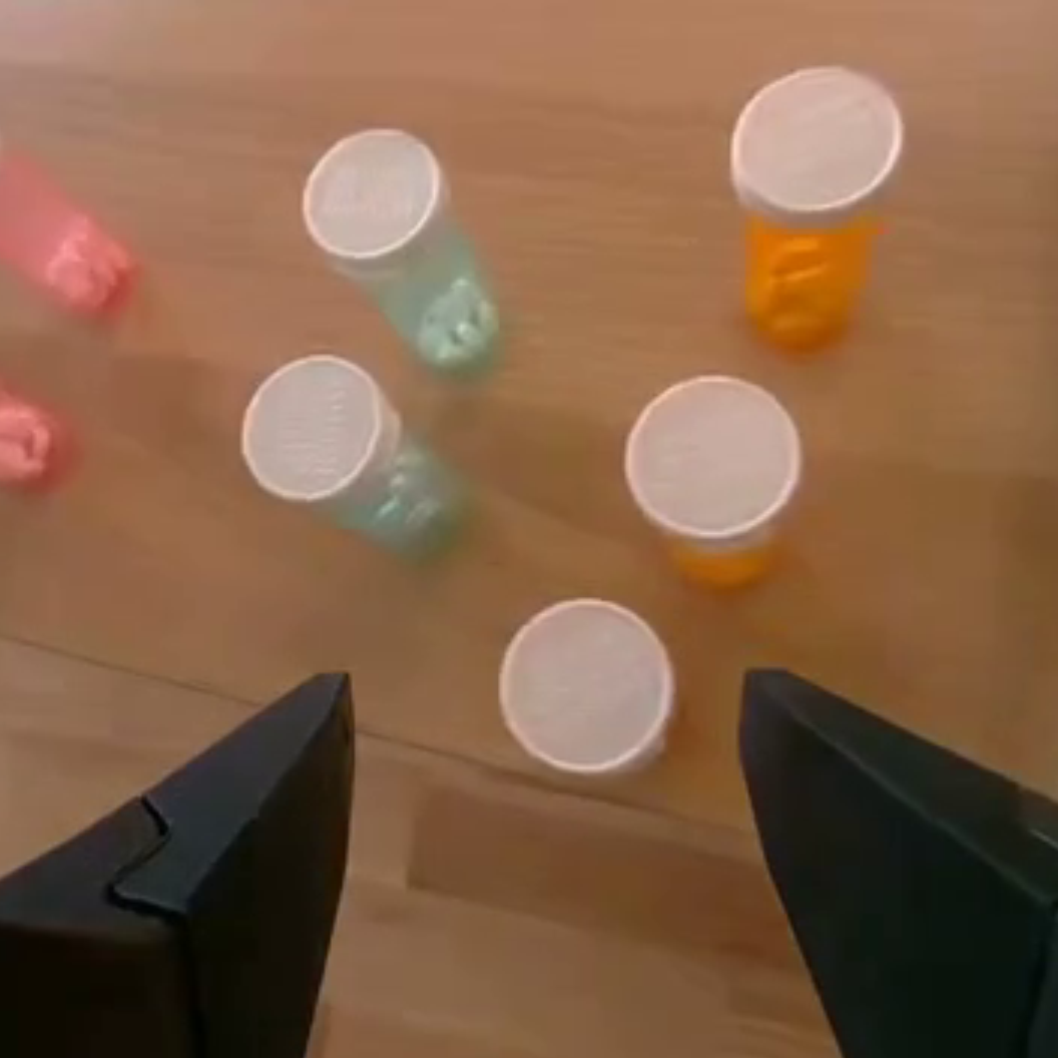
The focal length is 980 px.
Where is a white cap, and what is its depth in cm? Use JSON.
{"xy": [822, 130], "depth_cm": 15.5}
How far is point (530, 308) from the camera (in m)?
0.229
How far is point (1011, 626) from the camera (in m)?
0.191
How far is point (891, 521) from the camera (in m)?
0.201
